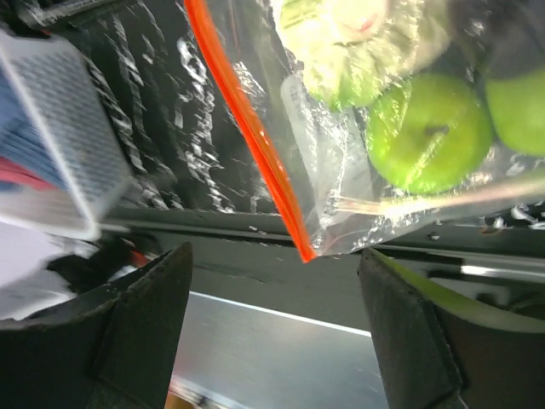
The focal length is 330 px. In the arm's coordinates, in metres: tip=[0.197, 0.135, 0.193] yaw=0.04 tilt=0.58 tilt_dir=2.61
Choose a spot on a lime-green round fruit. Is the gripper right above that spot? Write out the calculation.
Lime-green round fruit: pixel (428, 138)
Going straight down, the gripper lands at: (378, 128)
Gap right in the picture: about 0.045 m
Gap up in the picture: about 0.023 m, ignoring height (the point only appears below the landing spot because of the viewpoint)
Picture right, in the arm's axes = (cos(yaw), sin(yaw)) = (cos(0.04), sin(0.04)) = (0.999, 0.040)
Picture up, in the arm's axes = (-sin(yaw), cos(yaw)) = (-0.040, 0.999)
Move = gap right * picture right + gap up * picture up = 0.045 * (0.999, 0.040) + 0.023 * (-0.040, 0.999) = (0.044, 0.025) m
Goal = tip + move = (0.197, 0.135) + (0.044, 0.025) = (0.241, 0.160) m
Distance to move = sqrt(0.044^2 + 0.025^2) = 0.051 m
Lined up (within 0.02 m)? 0.051 >= 0.02, so no
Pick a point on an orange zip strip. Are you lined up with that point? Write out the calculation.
Orange zip strip: pixel (201, 21)
Going straight down, the gripper lands at: (378, 128)
Gap right in the picture: about -0.085 m
Gap up in the picture: about 0.085 m
Picture right, in the arm's axes = (cos(yaw), sin(yaw)) = (cos(0.04), sin(0.04)) = (0.999, 0.040)
Picture up, in the arm's axes = (-sin(yaw), cos(yaw)) = (-0.040, 0.999)
Move = gap right * picture right + gap up * picture up = -0.085 * (0.999, 0.040) + 0.085 * (-0.040, 0.999) = (-0.088, 0.082) m
Goal = tip + move = (0.197, 0.135) + (-0.088, 0.082) = (0.109, 0.217) m
Distance to move = sqrt((-0.088)^2 + 0.082^2) = 0.120 m
Lined up (within 0.02 m)? 0.120 >= 0.02, so no
